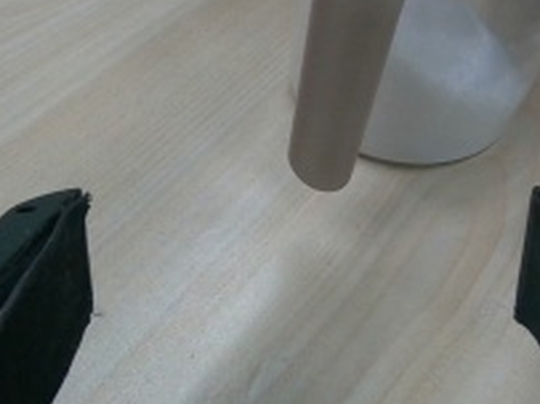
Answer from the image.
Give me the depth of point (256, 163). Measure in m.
0.187 metres

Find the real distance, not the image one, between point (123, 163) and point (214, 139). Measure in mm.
31 millimetres

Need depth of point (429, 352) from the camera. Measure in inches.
6.1 inches

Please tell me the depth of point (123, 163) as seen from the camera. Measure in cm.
18.4 centimetres

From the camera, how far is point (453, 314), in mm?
160 millimetres

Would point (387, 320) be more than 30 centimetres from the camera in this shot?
no

